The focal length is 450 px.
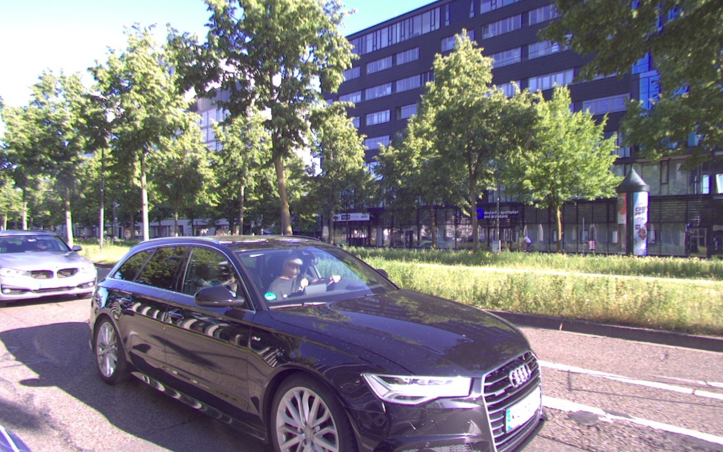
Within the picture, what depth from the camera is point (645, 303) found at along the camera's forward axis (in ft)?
21.3

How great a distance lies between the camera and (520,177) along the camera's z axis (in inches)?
1133

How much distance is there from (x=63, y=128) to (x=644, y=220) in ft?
106

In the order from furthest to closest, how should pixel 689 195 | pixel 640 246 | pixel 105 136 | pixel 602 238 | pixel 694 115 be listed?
1. pixel 602 238
2. pixel 689 195
3. pixel 640 246
4. pixel 105 136
5. pixel 694 115

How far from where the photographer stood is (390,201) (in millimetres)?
37843

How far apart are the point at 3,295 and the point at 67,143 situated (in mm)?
19594

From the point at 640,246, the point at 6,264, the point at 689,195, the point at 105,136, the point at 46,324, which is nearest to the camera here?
the point at 46,324

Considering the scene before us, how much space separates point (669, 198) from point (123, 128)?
4001cm

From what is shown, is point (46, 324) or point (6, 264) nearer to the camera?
point (46, 324)

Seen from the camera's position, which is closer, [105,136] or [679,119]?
[679,119]

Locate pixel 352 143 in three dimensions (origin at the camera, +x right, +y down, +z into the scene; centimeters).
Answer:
(-50, -489, 2737)

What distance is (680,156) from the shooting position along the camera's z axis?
15198mm

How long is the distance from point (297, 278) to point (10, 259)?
7.79 meters

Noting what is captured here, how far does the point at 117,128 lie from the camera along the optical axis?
19.1 m

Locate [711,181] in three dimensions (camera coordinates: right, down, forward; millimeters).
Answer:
(27825, -3474, 35103)

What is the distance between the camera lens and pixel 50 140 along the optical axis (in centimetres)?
2502

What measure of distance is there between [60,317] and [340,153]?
22.6 metres

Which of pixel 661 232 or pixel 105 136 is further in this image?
pixel 661 232

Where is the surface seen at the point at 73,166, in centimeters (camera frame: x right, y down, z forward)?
(-1601, -321, 2533)

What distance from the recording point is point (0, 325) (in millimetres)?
7435

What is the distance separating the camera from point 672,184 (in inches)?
1453

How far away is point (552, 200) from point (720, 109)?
15169mm

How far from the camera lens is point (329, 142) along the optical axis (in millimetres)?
28459
